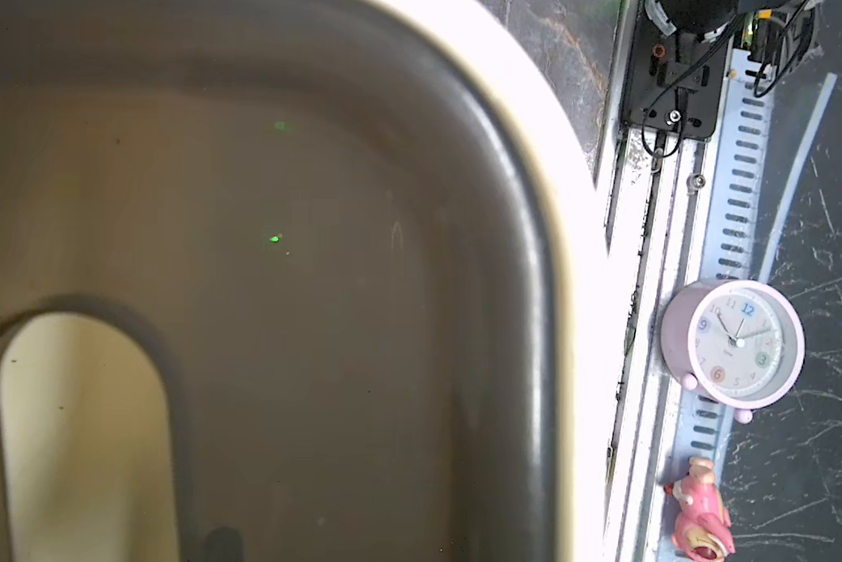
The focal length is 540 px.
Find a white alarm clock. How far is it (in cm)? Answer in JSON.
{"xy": [733, 336], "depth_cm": 39.3}
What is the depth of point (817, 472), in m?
0.41
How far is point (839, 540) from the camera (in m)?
0.41
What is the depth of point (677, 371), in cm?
39.0
